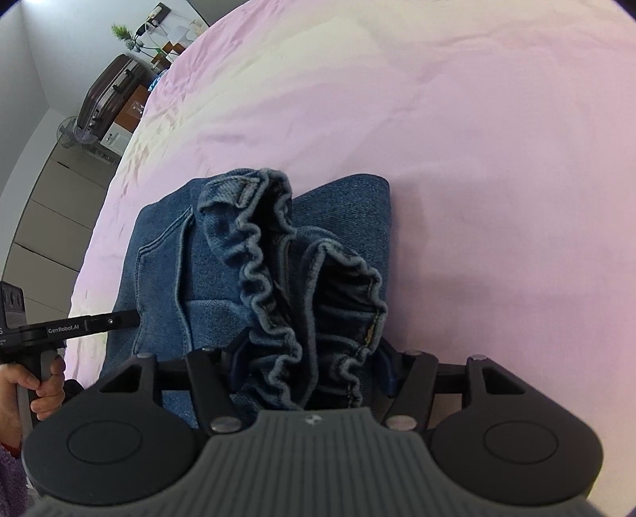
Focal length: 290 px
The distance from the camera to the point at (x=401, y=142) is 184 millimetres.
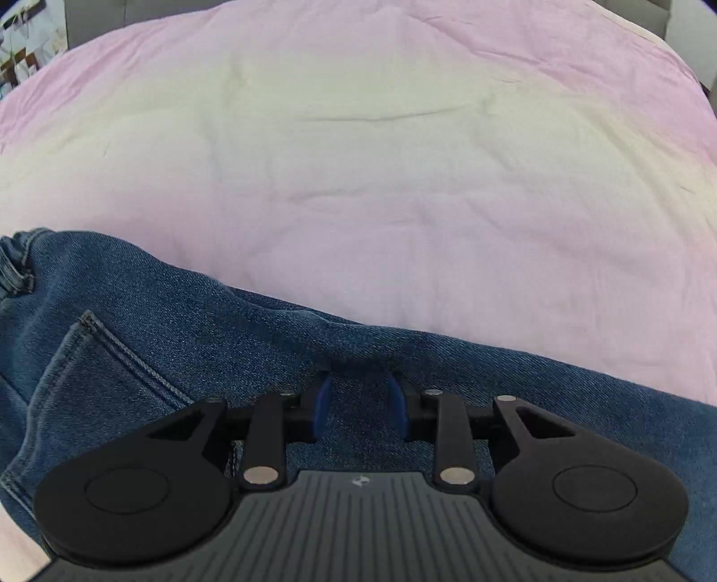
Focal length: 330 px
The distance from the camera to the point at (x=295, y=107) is 290 millimetres.
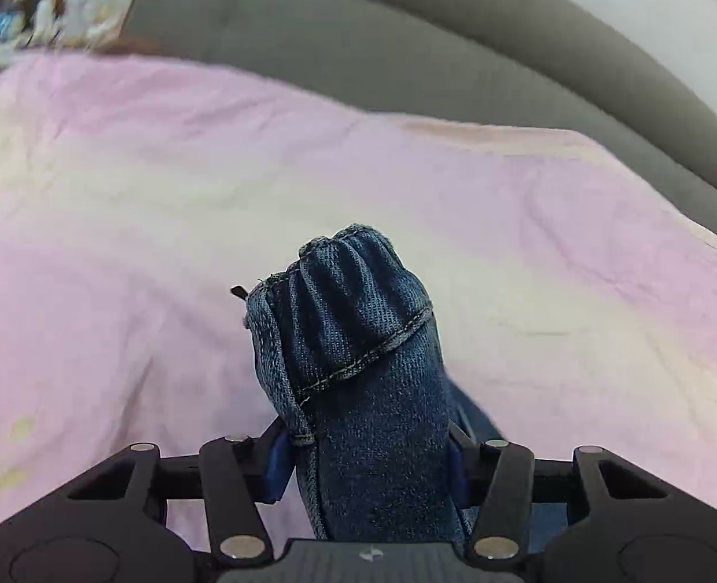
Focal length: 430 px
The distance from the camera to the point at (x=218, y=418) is 265 millimetres.
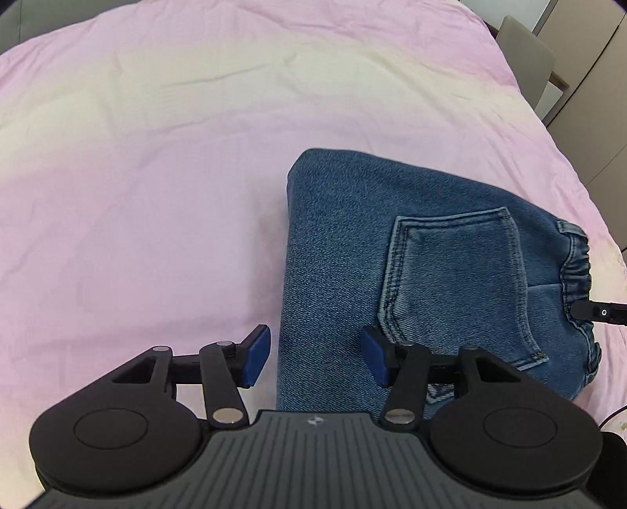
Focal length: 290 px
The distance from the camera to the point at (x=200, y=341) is 163 millimetres.
